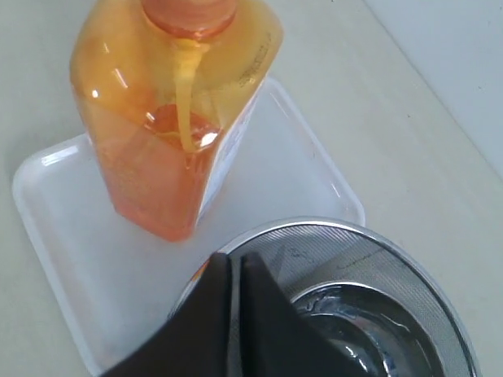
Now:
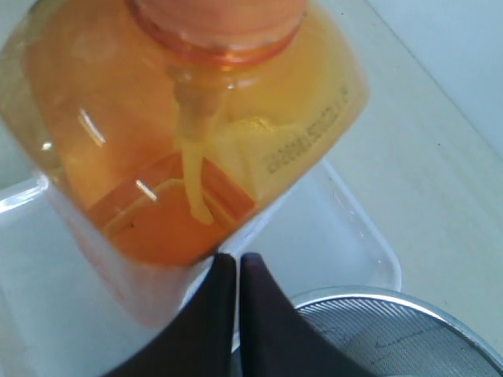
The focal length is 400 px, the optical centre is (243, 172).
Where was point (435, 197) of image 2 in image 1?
[401, 161]
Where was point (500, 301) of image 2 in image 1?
[448, 245]
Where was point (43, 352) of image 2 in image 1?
[87, 266]
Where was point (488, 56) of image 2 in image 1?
[455, 41]
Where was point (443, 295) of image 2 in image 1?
[401, 239]
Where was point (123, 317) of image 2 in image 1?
[146, 244]
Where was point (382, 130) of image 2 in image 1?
[361, 104]
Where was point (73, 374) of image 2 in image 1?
[110, 282]
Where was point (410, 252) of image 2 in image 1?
[376, 204]
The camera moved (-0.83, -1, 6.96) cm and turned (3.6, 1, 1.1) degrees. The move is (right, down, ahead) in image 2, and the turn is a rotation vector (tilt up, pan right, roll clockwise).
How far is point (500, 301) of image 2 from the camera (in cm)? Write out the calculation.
Match in image 1: (448, 245)
Lens distortion: small
Corrected for the turn = (448, 245) rotated by (-3.6, -1, -1.1) degrees = (444, 267)
Shift in x = 444 - 500 = -56 px
Pixels from centre = 444 - 243 = 201 px
Depth = (focal length × move right - pixels from centre × move ahead) / shift = (400 × (-0.83) - 201 × 6.96) / (-56) = (-332 - 1398.96) / (-56) = -1730.96 / (-56) = 30.9 cm
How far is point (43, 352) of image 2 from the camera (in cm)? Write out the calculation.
Match in image 1: (87, 266)
Lens distortion: small
Corrected for the turn = (87, 266) rotated by (-3.6, -1, -1.1) degrees = (78, 297)
Shift in y = 297 - 352 = -55 px
Pixels from centre = 297 - 172 = 125 px
Depth = (focal length × move down - pixels from centre × move ahead) / shift = (400 × (-1) - 125 × 6.96) / (-55) = (-400 - 870) / (-55) = -1270 / (-55) = 23.1 cm
